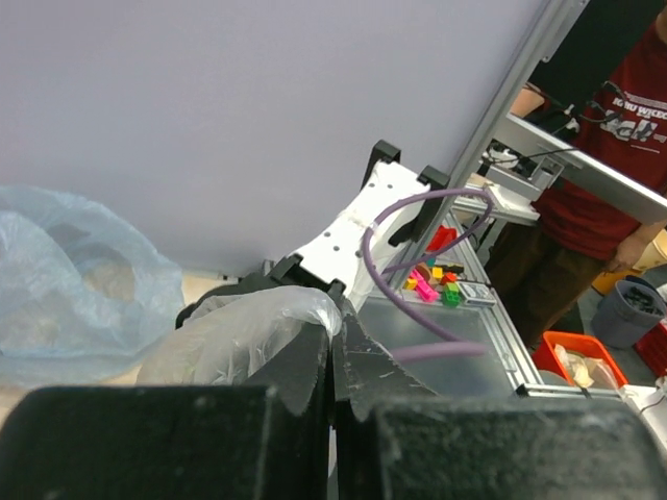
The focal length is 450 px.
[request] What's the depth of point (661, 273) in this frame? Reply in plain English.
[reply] In camera coordinates, point (661, 273) has a depth of 323.6 cm.
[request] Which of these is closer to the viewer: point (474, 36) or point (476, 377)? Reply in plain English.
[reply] Point (474, 36) and point (476, 377) differ in depth, and the closer of them is point (474, 36).
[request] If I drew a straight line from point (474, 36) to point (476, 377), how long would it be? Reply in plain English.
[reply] A string stretched from point (474, 36) to point (476, 377) would measure 62.3 cm.
